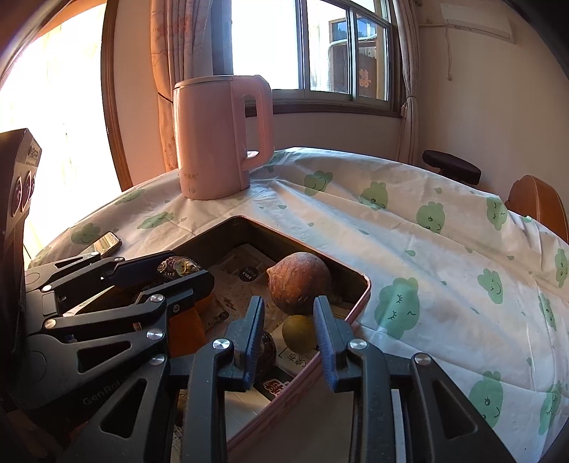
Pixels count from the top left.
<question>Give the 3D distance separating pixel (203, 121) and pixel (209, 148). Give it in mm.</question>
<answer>48 mm</answer>
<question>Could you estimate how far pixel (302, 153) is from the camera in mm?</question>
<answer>380 mm</answer>
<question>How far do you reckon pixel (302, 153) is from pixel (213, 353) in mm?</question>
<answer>378 mm</answer>
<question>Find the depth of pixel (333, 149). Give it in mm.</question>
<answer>1448 mm</answer>
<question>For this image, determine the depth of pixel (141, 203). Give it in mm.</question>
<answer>342 mm</answer>
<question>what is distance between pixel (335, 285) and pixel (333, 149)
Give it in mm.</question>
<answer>1502 mm</answer>
